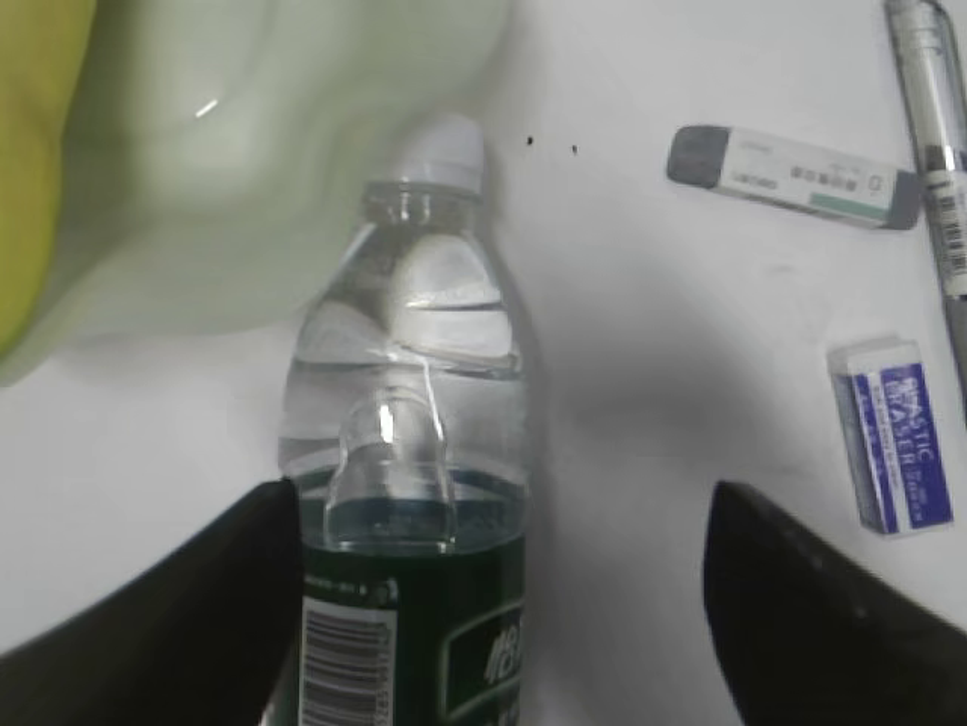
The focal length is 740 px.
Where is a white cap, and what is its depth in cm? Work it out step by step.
Position in the image: (441, 155)
Opposite edges: (428, 183), (437, 115)
Size in pixels = sqrt((437 - 428)^2 + (183 - 115)^2) = 69 px
True size: about 1.5 cm
Depth = focal length * true size / size in pixels = 740 * 1.5 / 69 = 16.1 cm
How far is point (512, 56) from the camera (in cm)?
20.4
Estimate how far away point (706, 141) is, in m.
0.200
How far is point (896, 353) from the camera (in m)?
0.198
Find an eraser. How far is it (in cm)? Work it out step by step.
Position in the image: (878, 374)
Opposite edges: (871, 342), (910, 532)
Size in pixels = sqrt((910 - 871)^2 + (532 - 342)^2) = 194 px
True size: about 5.1 cm
Depth = focal length * true size / size in pixels = 740 * 5.1 / 194 = 19.5 cm
